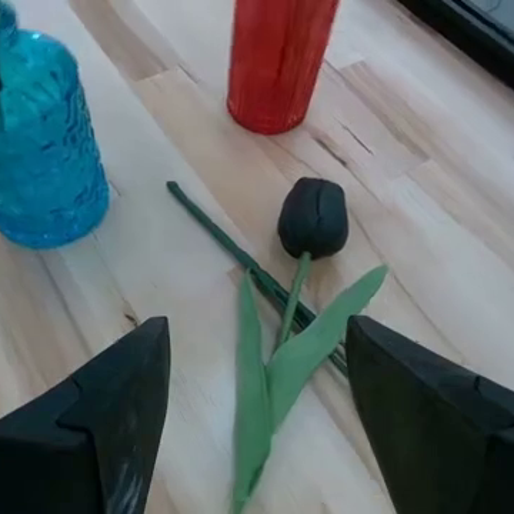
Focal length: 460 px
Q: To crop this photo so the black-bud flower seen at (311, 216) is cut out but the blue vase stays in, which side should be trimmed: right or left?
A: right
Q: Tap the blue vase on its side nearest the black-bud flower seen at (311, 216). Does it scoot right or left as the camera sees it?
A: left
